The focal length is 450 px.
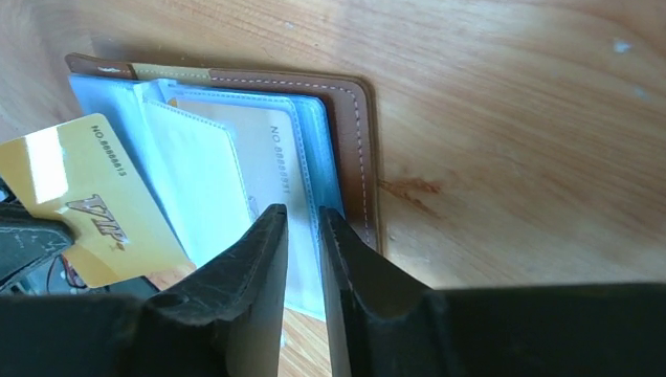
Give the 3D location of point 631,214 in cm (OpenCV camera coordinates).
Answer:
(6.2, 0.5, 9.6)

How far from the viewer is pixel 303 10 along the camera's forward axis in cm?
12.1

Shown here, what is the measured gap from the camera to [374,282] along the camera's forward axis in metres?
0.08

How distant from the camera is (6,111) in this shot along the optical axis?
366mm

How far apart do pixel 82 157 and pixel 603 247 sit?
185 millimetres

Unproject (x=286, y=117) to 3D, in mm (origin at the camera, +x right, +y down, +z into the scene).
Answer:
(-14, -21, 130)

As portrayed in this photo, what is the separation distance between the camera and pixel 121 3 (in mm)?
173

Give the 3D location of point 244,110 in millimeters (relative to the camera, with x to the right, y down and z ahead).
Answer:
(-28, -25, 139)

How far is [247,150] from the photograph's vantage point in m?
0.15

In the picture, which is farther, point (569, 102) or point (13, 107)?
point (13, 107)

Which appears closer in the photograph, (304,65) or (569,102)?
(569,102)

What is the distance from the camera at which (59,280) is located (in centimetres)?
45.1

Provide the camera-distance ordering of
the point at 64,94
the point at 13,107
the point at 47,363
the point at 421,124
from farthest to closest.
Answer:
1. the point at 13,107
2. the point at 64,94
3. the point at 421,124
4. the point at 47,363

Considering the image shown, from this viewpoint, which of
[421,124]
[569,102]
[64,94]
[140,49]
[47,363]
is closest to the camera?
[47,363]

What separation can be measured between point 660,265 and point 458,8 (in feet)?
0.23

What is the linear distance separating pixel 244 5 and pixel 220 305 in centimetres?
9.8

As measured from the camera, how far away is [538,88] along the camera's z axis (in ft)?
0.31

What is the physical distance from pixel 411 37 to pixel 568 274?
69 mm

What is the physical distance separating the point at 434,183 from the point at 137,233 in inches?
5.78

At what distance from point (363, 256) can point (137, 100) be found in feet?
0.39

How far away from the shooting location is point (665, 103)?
0.270 feet

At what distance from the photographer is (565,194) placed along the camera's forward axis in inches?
4.04

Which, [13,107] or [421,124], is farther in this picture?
[13,107]
